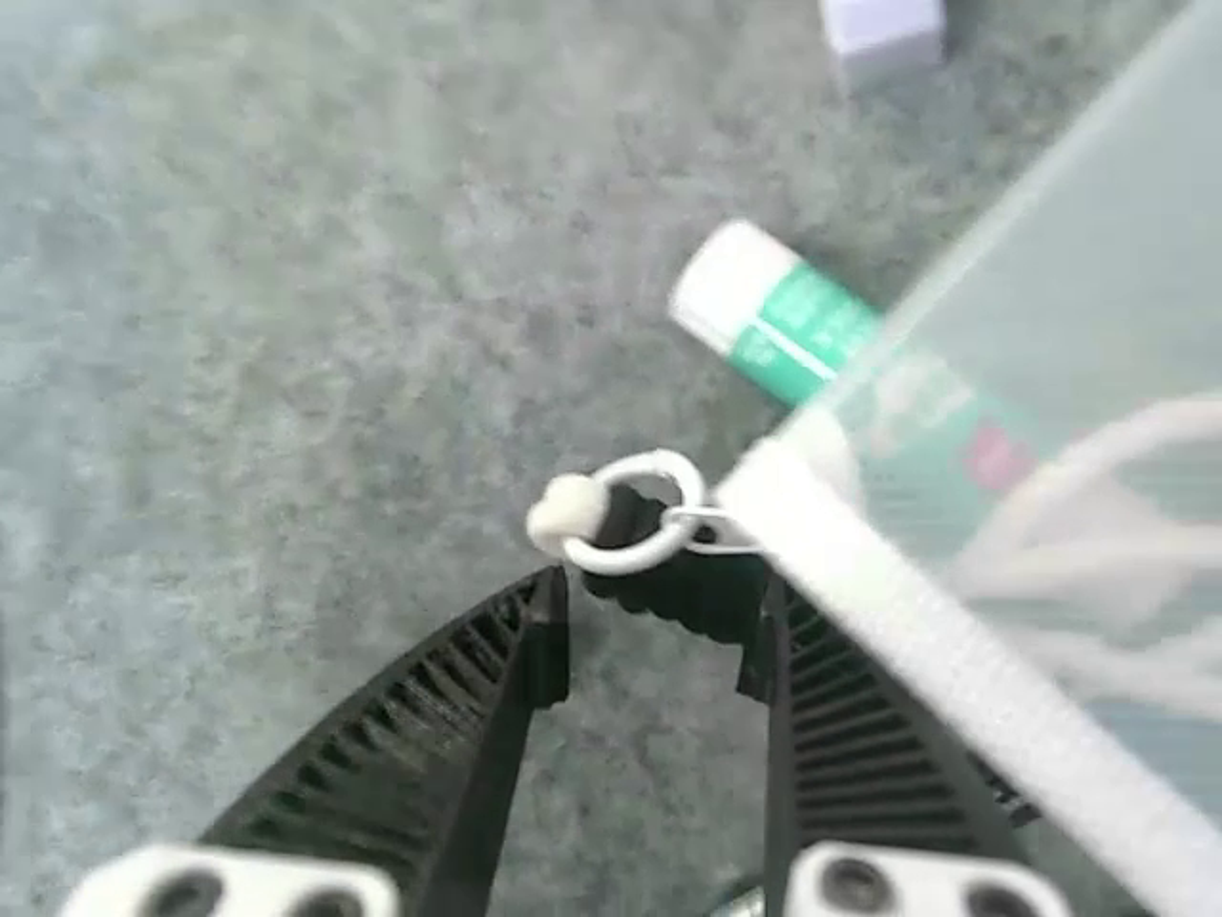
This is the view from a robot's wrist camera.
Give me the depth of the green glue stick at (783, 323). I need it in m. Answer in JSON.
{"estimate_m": 0.145}

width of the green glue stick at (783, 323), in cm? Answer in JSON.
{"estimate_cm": 2.2}

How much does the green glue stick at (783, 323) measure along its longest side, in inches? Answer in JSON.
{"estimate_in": 1.3}

